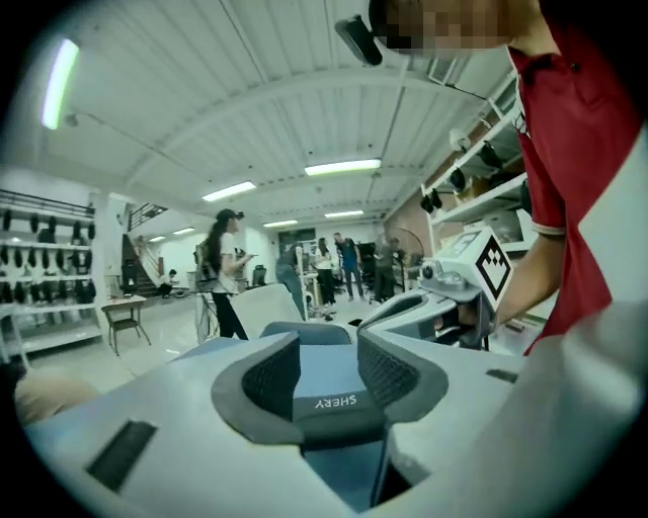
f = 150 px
**What's the range from the camera to the point at (279, 235) (m)?**
Estimated at 4.87 m.

**The point at (250, 167) or the point at (318, 192), farther from camera?**
The point at (318, 192) lies farther out.

**How far do you reckon the point at (407, 142) is from the point at (301, 395) (m)?**
Close to 3.26 m.

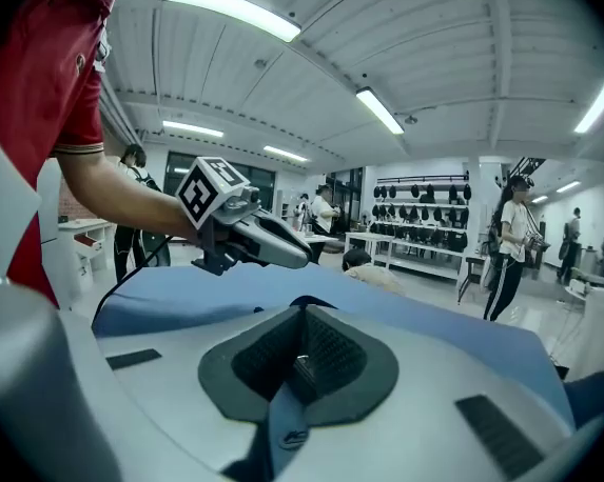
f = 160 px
**What's the range from the camera to the point at (236, 163) (m)?**
Estimated at 4.17 m.

**The point at (388, 231) or the point at (288, 260), farther from camera?**
The point at (388, 231) lies farther out.

**How far do you reckon the point at (388, 231) is from the point at (424, 284) (m)?**
Close to 1.37 m.

